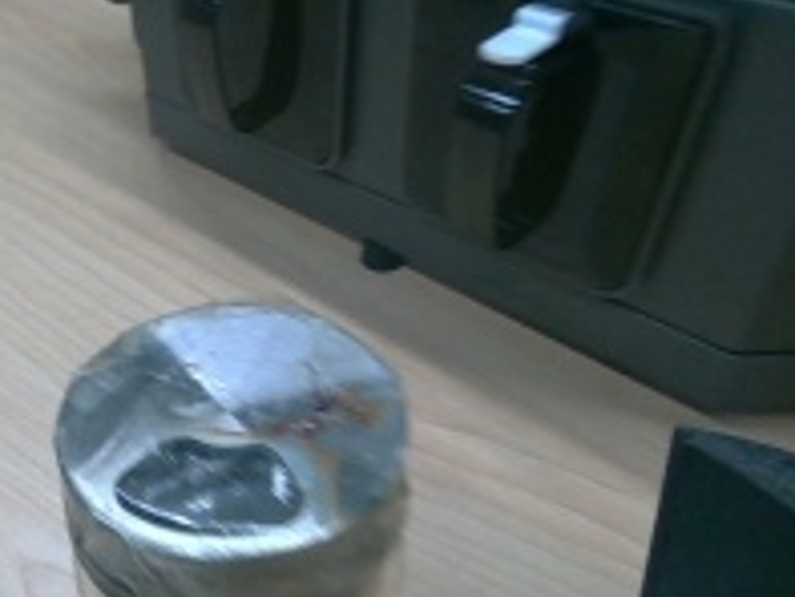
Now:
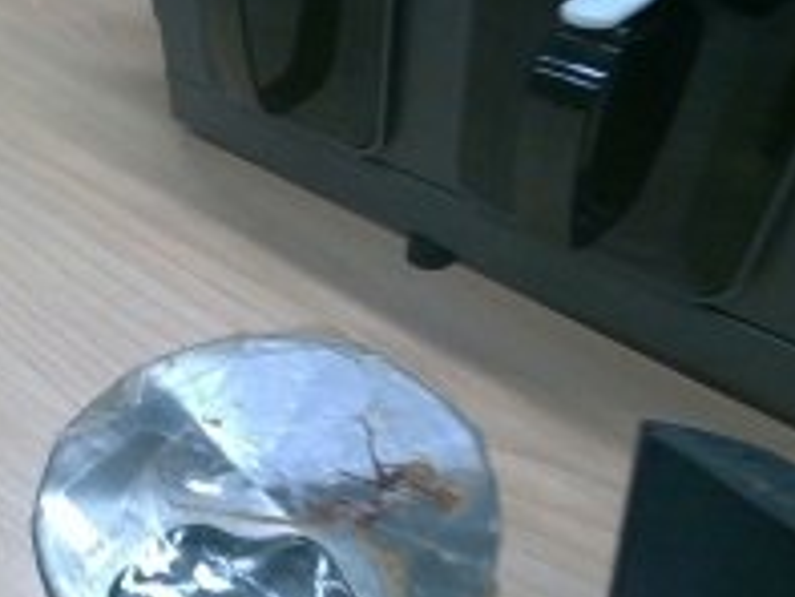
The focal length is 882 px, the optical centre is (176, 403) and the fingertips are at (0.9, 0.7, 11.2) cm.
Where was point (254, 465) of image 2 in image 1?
[224, 396]
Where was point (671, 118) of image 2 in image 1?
[576, 141]
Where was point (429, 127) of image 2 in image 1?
[378, 146]
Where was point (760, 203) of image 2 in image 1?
[646, 214]
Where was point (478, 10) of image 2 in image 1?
[416, 46]
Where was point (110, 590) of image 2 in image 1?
[117, 484]
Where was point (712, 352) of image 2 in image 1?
[616, 340]
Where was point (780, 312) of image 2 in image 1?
[669, 305]
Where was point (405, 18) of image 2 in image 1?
[356, 51]
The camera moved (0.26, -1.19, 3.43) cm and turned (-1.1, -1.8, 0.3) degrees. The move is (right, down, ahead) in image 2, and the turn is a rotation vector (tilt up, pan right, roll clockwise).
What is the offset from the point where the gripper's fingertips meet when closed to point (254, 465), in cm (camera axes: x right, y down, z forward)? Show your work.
Same point in image 1: (224, 396)
Lens distortion: small
Corrected for the turn = (224, 396) rotated by (1.1, 1.8, -0.3) degrees = (252, 379)
Disparity in y = 379 − 465 = -86 px
Pixels from centre = 379 − 403 = -24 px
Depth = (focal length × move down − pixels from centre × move ahead) ÷ disparity = (882 × (-1.19) − (-24) × 3.43) ÷ (-86) = (-1049.58 − (-82.32)) ÷ (-86) = -967.26 ÷ (-86) = 11.2 cm
Right of the camera = (x − centre x) × depth ÷ focal length = (254 − 176) × 11.2 ÷ 882 = 1.0 cm
Down from the camera = (y − centre y) × depth ÷ focal length = (465 − 403) × 11.2 ÷ 882 = 0.8 cm
Offset = (right, down, depth) − fingertips = (1.0, 0.8, 11.2) − (0.9, 0.7, 11.2) = (0.1, 0.1, 0.0) cm
Is that point where the fingertips would close? yes
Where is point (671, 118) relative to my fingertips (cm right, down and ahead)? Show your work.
Same point in image 1: (576, 141)
Lens distortion: small
Corrected for the turn = (576, 141) rotated by (1.1, 1.8, -0.3) degrees = (611, 116)
Disparity in x = 611 − 671 = -60 px
Pixels from centre = 611 − 176 = 435 px
Depth = (focal length × move right − pixels from centre × move ahead) ÷ disparity = (882 × 0.26 − 435 × 3.43) ÷ (-60) = (229.32 − 1492.05) ÷ (-60) = -1262.73 ÷ (-60) = 21.0 cm
Right of the camera ≈ 11.9 cm
Down from the camera ≈ -6.9 cm
Offset = (right, down, depth) − fingertips = (11.9, -6.9, 21.0) − (0.9, 0.7, 11.2) = (11.0, -7.6, 9.8) cm
Is that point where the fingertips would close? no
